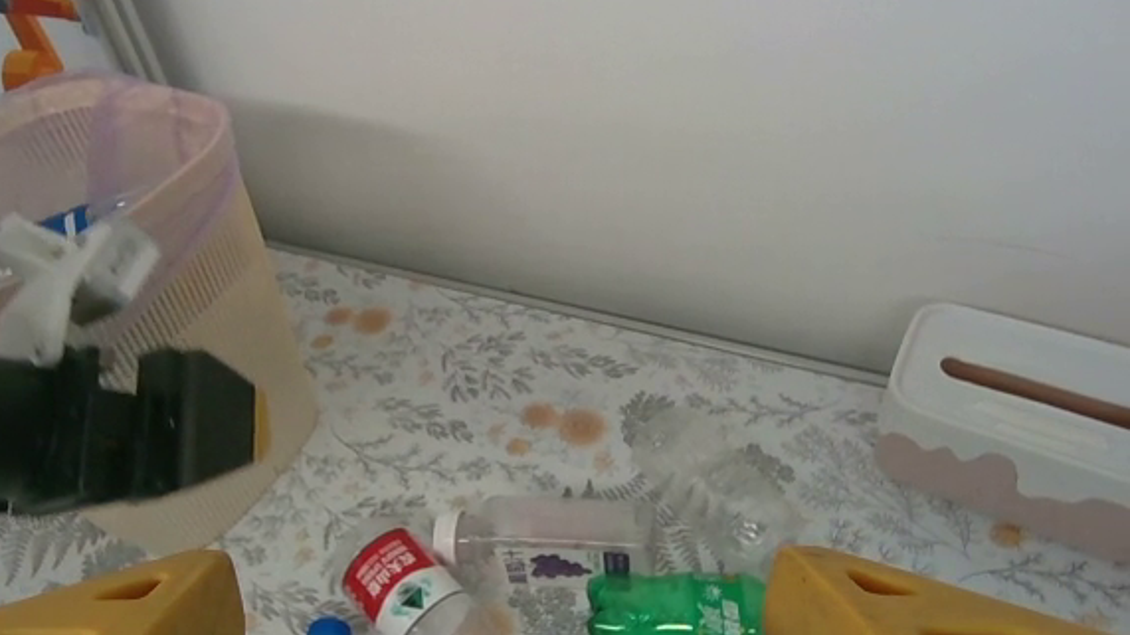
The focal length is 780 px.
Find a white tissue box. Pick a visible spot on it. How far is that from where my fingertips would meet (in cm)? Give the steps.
Where the fingertips would meet: at (503, 589), depth ~ 9.4 cm
White tissue box: at (1012, 406), depth ~ 53.1 cm
Forward = object depth - fingertip depth = 53.1 - 9.4 = 43.7 cm
Right of the fingertips ~ 35.2 cm
Down from the fingertips ~ 3.6 cm
Straight-line distance = sqrt(forward**2 + right**2 + down**2) = sqrt(43.7**2 + 35.2**2 + 3.6**2) = 56.2 cm
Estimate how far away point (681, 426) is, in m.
0.642
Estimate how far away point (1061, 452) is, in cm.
50.0
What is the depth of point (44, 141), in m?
0.639
